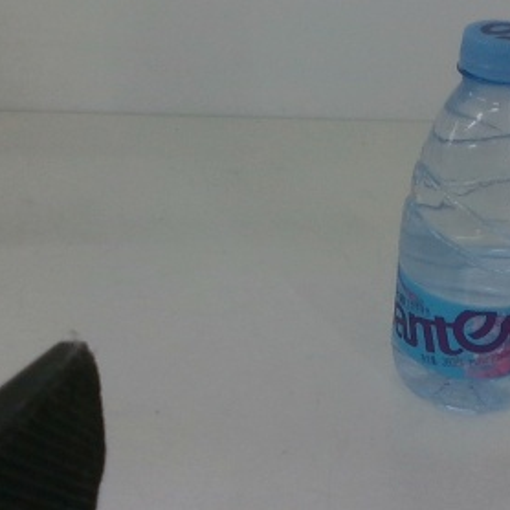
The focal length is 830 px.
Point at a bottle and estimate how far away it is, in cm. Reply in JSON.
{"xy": [481, 213], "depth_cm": 32.5}
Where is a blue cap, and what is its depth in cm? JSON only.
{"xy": [505, 44], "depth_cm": 30.1}
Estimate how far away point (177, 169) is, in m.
0.570
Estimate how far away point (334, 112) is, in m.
0.663
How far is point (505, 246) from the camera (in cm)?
32.8
